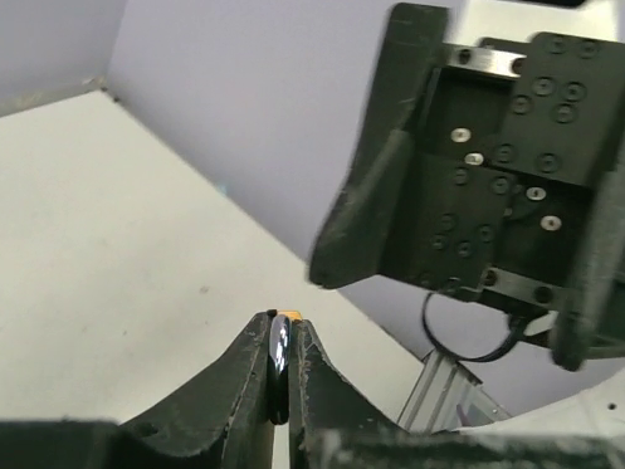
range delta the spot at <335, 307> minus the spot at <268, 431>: 0.724 m.
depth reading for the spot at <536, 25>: 0.210 m.
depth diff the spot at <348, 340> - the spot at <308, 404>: 0.719 m.
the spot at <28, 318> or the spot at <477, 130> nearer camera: The spot at <477, 130>.
